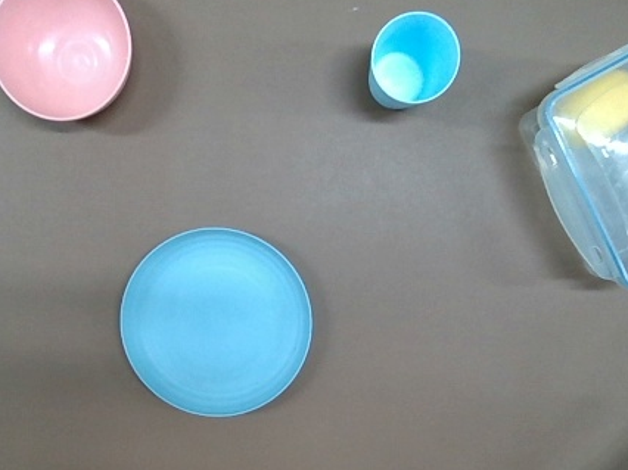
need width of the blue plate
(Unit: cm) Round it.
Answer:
Approx. 20 cm.
